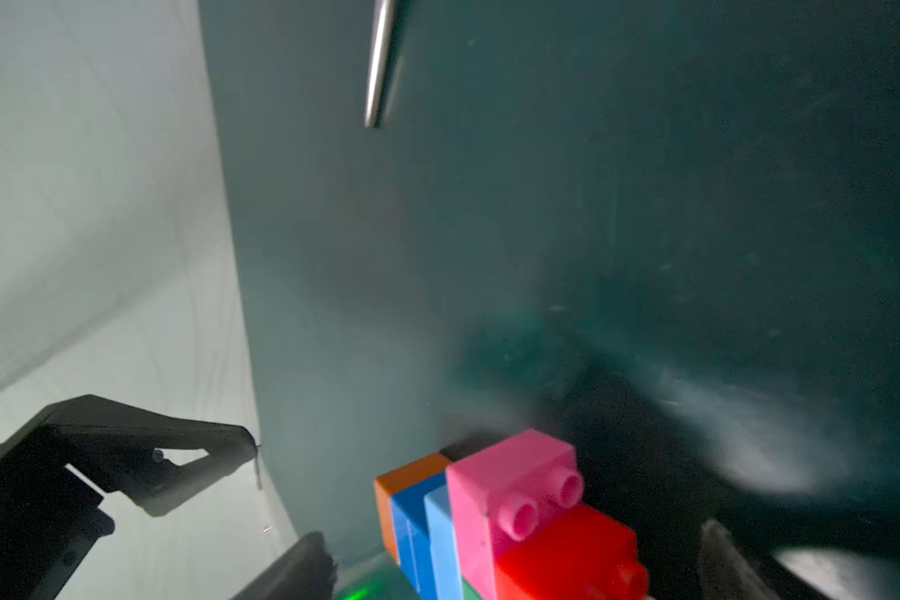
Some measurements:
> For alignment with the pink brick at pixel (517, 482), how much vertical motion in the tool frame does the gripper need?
1.5 cm up
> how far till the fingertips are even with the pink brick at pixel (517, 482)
0.8 cm
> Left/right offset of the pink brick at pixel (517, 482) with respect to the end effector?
0.2 cm to the right
